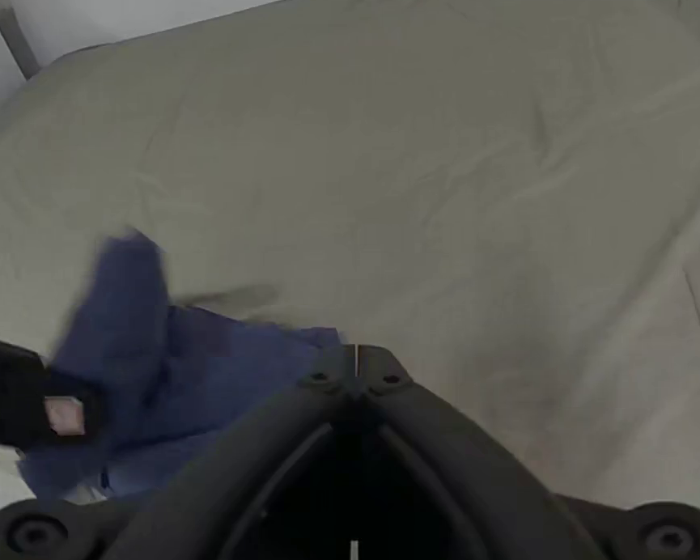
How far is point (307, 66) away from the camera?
2.224ft

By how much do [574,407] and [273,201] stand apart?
0.35 m

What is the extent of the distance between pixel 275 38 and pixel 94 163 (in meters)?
0.43

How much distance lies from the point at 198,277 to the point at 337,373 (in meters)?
0.37

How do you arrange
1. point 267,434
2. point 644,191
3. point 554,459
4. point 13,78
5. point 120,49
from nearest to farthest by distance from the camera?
point 267,434 → point 554,459 → point 644,191 → point 120,49 → point 13,78

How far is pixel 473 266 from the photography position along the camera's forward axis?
1.221 ft

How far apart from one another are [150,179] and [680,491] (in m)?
0.64

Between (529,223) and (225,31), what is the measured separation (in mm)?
895

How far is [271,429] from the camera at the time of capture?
8.1 cm

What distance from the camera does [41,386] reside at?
20.5 cm

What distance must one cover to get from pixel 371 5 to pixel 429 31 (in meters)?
0.23

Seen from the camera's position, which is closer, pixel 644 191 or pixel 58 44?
pixel 644 191

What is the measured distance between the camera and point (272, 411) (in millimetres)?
86

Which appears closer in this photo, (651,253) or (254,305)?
(651,253)

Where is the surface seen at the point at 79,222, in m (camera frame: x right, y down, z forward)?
(-0.360, -0.056, 0.547)

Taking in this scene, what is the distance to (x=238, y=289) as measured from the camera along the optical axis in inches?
16.50

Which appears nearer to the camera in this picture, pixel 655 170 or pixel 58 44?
pixel 655 170

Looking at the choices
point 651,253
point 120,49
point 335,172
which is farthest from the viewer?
point 120,49

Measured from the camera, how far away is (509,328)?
1.090ft

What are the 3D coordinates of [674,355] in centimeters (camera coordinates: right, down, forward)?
(22.7, 6.9, 27.8)

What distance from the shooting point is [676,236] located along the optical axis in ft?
1.07

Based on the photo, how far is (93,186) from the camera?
23.49 inches

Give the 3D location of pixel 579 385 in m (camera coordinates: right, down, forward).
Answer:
(0.155, 0.081, 0.293)
